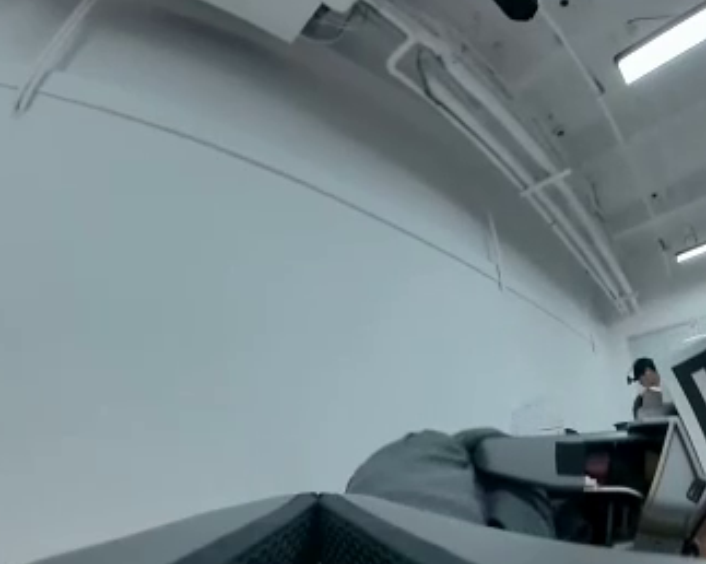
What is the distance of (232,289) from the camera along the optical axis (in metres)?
1.053

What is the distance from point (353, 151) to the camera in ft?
5.940

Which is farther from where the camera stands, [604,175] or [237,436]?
[604,175]

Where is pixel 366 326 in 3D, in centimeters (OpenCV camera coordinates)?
(5.6, 18.6, 137.2)

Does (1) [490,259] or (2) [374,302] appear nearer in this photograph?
(2) [374,302]

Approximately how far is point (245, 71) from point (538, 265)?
3018 millimetres

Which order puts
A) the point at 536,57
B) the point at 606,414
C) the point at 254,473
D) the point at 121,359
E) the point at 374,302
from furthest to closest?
the point at 606,414 → the point at 536,57 → the point at 374,302 → the point at 254,473 → the point at 121,359

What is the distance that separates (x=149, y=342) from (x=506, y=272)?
2487 millimetres

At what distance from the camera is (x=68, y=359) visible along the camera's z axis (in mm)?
664

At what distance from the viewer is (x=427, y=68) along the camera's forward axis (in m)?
1.758

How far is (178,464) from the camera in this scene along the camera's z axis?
73.6 centimetres

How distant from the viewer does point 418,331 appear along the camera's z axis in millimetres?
1585

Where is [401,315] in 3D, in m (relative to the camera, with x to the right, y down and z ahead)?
(0.225, 0.155, 1.536)

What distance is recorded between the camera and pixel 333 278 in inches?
53.27

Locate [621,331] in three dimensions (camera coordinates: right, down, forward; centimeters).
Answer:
(446.7, 66.5, 474.6)

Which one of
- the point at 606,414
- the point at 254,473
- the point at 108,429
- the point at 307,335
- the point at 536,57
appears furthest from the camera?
the point at 606,414

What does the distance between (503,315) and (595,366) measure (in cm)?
255.1

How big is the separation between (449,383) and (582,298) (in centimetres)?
364.9

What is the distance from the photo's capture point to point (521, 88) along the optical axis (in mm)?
2580

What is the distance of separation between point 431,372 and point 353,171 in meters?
1.097

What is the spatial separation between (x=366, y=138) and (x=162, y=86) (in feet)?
3.762

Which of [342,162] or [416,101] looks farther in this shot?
[416,101]

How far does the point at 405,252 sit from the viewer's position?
1747 millimetres
